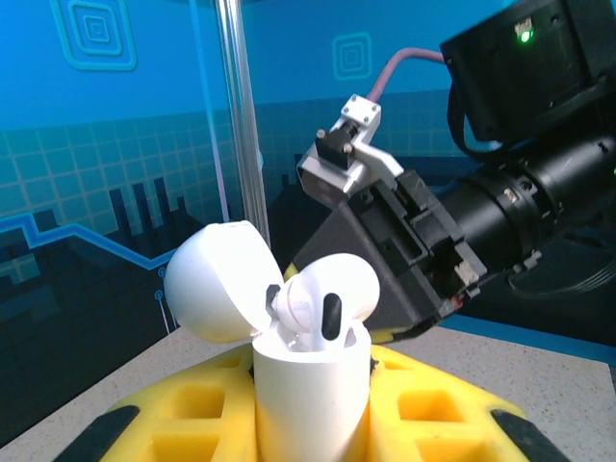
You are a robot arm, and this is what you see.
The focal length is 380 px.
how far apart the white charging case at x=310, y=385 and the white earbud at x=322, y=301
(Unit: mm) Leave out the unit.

15

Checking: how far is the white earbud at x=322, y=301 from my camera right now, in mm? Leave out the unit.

68

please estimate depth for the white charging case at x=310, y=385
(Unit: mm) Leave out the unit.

57

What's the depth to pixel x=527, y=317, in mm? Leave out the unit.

650

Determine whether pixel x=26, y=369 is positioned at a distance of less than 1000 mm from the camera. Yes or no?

Yes

